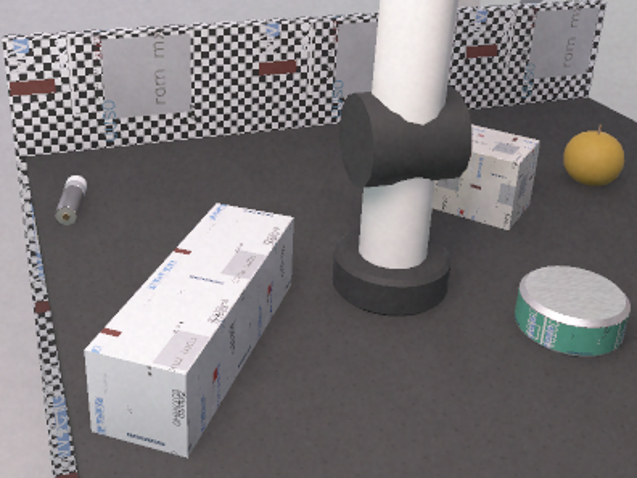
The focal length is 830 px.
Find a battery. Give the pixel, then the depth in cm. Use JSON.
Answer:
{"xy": [71, 200], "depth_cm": 79.8}

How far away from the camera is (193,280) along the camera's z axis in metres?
0.598

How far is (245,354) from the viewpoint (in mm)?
626

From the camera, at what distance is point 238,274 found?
0.609 m

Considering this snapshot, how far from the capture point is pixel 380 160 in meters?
0.621

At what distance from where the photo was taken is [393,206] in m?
0.662

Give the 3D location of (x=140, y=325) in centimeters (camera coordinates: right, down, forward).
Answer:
(-11.7, 5.6, 54.8)

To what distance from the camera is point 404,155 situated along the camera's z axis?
2.054 ft

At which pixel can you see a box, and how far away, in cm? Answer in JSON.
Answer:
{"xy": [189, 330], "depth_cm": 54.7}

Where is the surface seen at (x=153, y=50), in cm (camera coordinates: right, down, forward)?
(-19.0, -21.7, 93.6)

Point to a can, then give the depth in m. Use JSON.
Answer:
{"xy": [571, 311], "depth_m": 0.648}

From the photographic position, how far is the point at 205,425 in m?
0.564

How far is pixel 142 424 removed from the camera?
54.0cm
